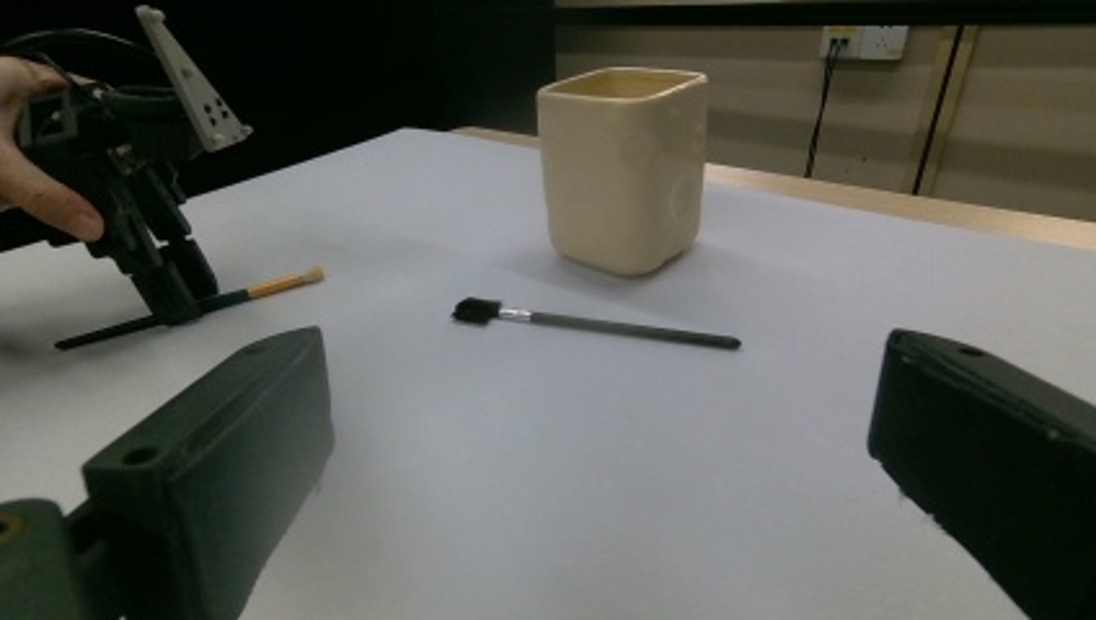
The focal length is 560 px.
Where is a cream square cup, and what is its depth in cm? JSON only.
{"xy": [621, 169], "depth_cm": 30.9}
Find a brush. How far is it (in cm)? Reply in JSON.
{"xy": [277, 288], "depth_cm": 37.6}
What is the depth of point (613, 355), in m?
0.291
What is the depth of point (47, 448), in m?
0.265
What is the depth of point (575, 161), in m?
0.328
